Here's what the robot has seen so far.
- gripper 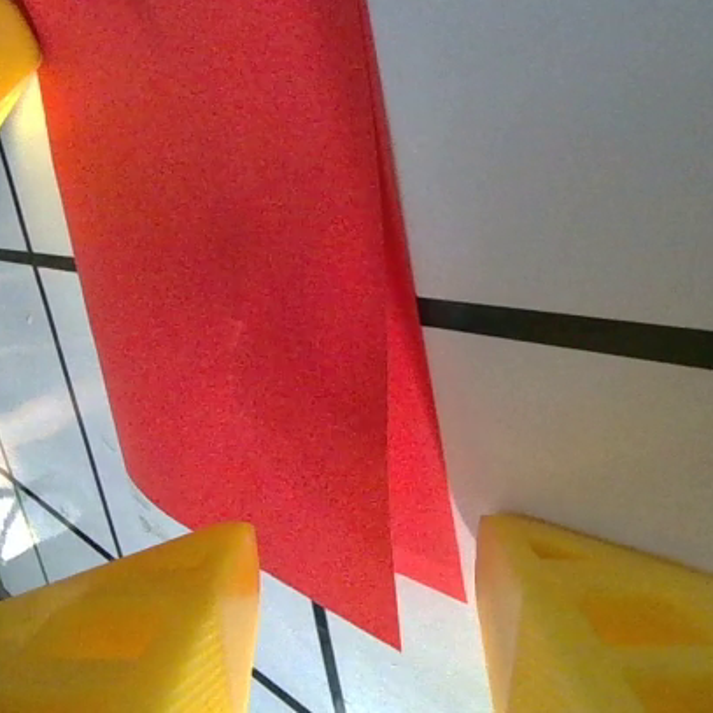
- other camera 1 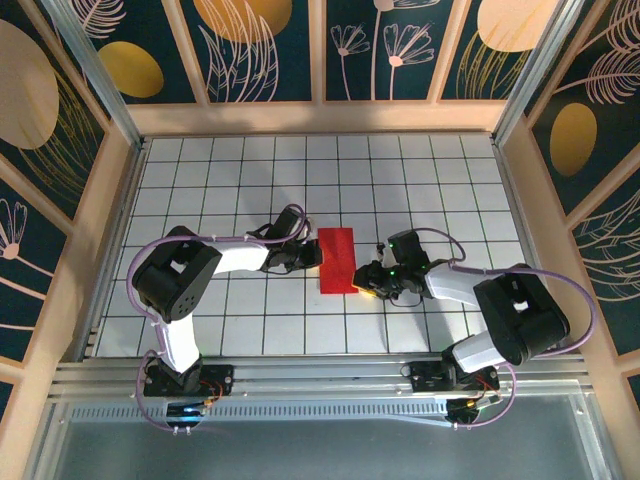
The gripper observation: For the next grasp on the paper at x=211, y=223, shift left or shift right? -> left
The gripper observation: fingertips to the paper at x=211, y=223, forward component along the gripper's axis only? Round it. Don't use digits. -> four centimetres
